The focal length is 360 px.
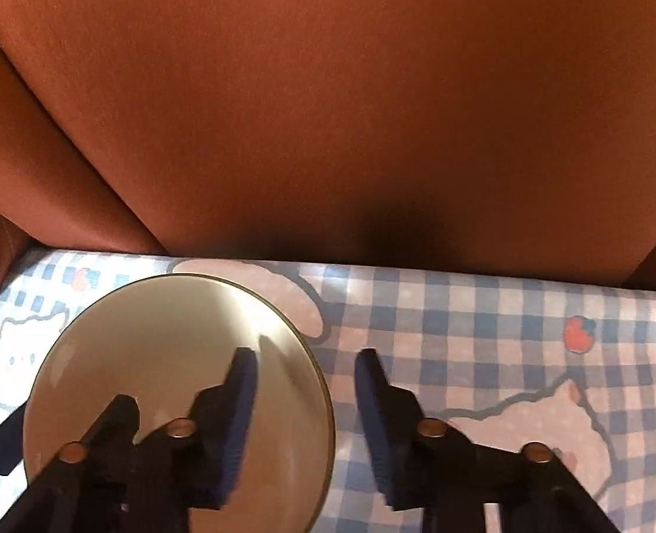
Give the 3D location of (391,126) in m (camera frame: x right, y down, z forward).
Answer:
(0.026, -0.056, 0.135)

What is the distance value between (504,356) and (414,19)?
164 mm

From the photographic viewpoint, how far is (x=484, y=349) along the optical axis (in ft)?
0.586

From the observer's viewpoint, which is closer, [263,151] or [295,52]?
[295,52]

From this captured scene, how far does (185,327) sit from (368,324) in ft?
0.321

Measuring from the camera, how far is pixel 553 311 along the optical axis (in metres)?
0.182

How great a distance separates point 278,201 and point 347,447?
12.7 cm

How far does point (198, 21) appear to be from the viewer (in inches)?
3.90

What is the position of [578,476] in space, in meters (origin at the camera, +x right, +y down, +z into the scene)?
(0.131, 0.106, 0.129)

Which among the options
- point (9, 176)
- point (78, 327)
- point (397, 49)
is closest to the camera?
point (397, 49)

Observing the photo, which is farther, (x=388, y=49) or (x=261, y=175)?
(x=261, y=175)

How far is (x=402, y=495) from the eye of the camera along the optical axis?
65 millimetres

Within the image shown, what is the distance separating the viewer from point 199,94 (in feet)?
0.420

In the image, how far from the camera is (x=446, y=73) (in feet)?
0.362

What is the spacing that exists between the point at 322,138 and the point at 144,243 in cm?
15.8

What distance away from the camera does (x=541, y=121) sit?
0.118 metres

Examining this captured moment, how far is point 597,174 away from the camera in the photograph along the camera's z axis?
0.132 meters

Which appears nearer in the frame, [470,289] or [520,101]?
[520,101]

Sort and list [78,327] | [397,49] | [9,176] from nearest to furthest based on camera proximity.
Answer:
1. [397,49]
2. [78,327]
3. [9,176]

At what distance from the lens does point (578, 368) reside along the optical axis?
6.44 inches

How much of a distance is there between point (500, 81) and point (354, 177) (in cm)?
7.9

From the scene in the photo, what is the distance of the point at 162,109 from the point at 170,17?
4.6 centimetres

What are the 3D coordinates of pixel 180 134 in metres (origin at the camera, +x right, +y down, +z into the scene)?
(-0.066, -0.060, 0.147)
